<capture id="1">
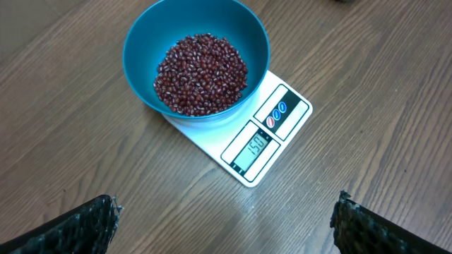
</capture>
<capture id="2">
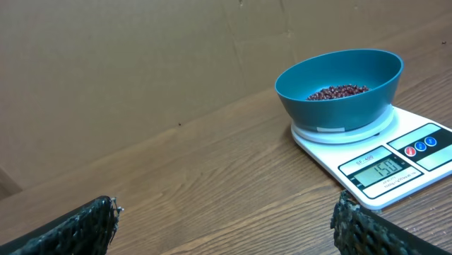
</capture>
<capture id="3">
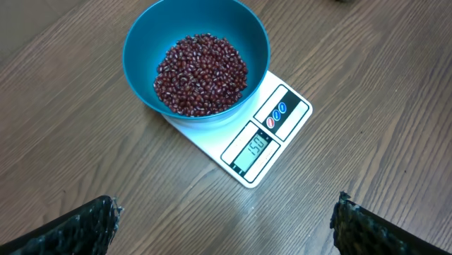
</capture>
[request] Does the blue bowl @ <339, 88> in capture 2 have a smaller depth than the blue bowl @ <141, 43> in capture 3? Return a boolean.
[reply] false
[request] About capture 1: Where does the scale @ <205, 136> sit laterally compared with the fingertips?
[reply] 2.9 cm to the left
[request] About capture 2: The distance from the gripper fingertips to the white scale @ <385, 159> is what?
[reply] approximately 26.2 cm
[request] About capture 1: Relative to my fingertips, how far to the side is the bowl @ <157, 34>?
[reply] 9.2 cm to the left
